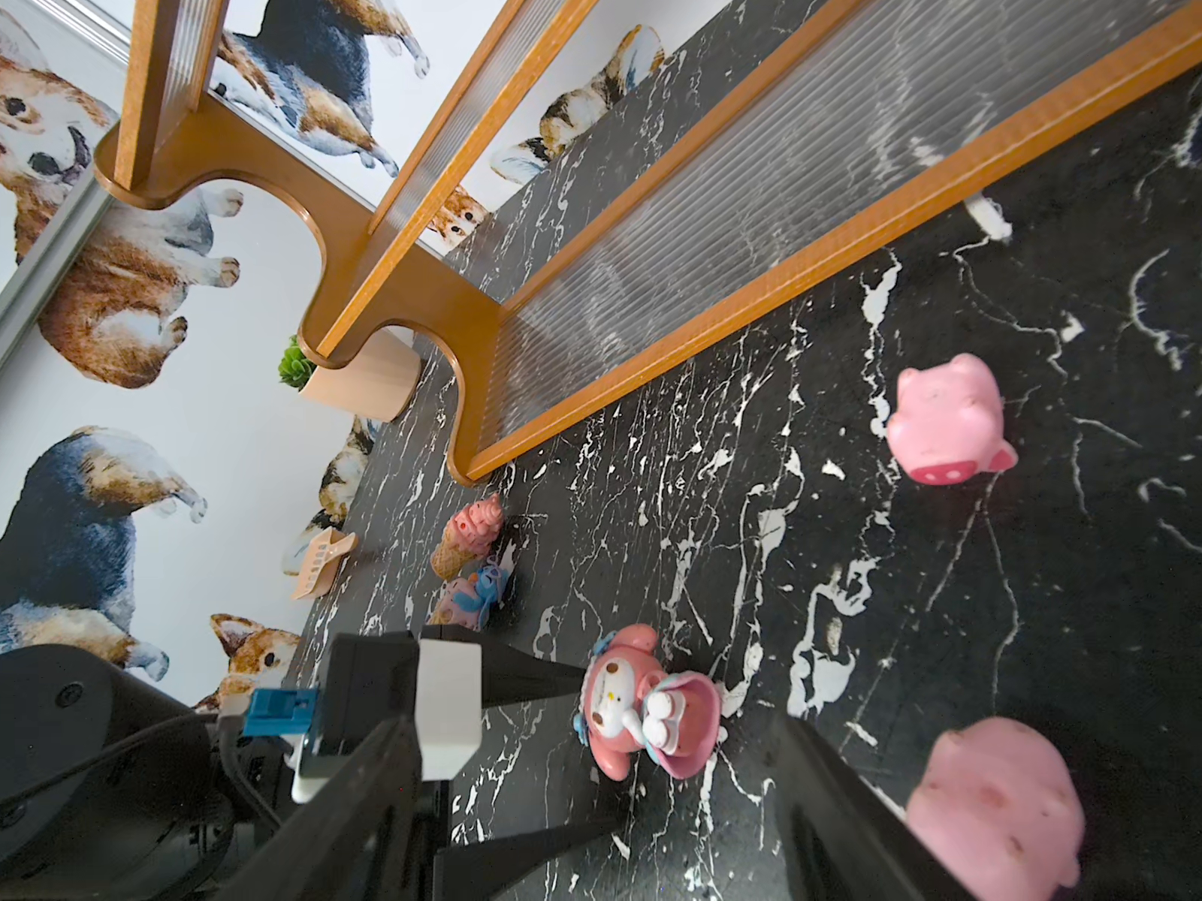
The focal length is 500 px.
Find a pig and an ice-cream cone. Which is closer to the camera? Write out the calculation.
Pig: at (948, 422), depth ~ 16.3 cm
Ice-cream cone: at (468, 534), depth ~ 37.9 cm
Comparison: 16.3 < 37.9
Closer to the camera: pig
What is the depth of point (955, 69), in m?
0.24
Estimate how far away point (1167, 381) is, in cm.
14.9
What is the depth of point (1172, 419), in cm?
14.6
